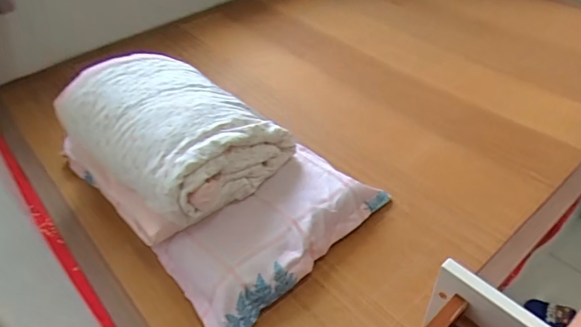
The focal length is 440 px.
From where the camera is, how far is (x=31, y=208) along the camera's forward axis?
1124mm

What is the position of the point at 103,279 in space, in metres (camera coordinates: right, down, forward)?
(-0.396, 0.247, 0.936)

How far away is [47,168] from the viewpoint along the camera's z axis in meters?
1.279

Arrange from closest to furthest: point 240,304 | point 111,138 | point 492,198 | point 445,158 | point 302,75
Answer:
1. point 240,304
2. point 111,138
3. point 492,198
4. point 445,158
5. point 302,75

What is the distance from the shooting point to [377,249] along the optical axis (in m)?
0.941

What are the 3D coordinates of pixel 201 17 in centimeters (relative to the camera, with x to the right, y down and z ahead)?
(-41.0, -67.2, 203.5)

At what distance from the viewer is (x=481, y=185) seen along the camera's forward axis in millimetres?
1089

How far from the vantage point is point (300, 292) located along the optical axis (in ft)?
2.863

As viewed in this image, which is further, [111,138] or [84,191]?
[84,191]

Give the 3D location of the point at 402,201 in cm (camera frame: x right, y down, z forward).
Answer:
(26.5, 9.1, 104.5)

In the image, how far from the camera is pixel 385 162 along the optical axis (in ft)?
3.754

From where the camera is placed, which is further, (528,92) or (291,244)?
(528,92)

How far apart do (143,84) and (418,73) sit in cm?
101.7

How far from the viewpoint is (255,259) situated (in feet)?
2.794

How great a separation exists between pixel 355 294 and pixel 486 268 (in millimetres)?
287

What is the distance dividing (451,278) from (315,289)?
1.228ft

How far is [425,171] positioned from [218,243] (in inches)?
22.34

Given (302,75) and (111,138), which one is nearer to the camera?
(111,138)

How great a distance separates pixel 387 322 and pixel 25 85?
1.666m

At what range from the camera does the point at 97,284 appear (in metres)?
0.927

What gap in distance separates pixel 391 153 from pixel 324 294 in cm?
45.5

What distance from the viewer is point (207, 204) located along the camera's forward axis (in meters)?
0.856

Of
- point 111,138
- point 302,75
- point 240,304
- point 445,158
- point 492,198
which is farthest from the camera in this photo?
point 302,75
